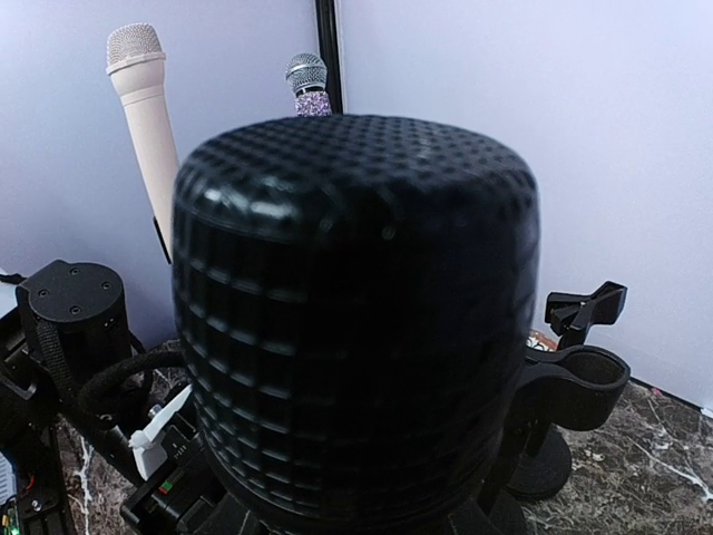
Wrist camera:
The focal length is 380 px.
Query: How much depth separates the surface at x=655, y=422 from the surface at x=134, y=151?
1: 189 millimeters
2: 671 millimeters
3: 440 millimeters
4: 288 millimeters
Result: 1: 189 millimeters
Query: Tell me the distance from the camera to the surface at x=212, y=493.
1: 96 millimeters
2: 160 millimeters
Result: 2: 160 millimeters
Query: Which one is deeper in the image, the surface at x=559, y=388 or the surface at x=611, y=441?
1: the surface at x=611, y=441
2: the surface at x=559, y=388
Result: 1: the surface at x=611, y=441
Query: The surface at x=655, y=422 is how far from the surface at x=212, y=493?
1: 1165 millimeters
2: 546 millimeters
Result: 2: 546 millimeters
Query: If I drew a straight line from the surface at x=563, y=431 to the surface at x=611, y=441, how long would it be?
1: 70 millimeters
2: 147 millimeters
Result: 1: 70 millimeters
Query: Determine whether the surface at x=563, y=431 or the surface at x=91, y=193 is closer to the camera.
1: the surface at x=91, y=193
2: the surface at x=563, y=431
Result: 2: the surface at x=563, y=431
Query: What is the true 3D distance from the surface at x=559, y=388 to the surface at x=91, y=193?
1: 271 millimeters
2: 678 millimeters
3: 172 millimeters
4: 429 millimeters
Result: 2: 678 millimeters
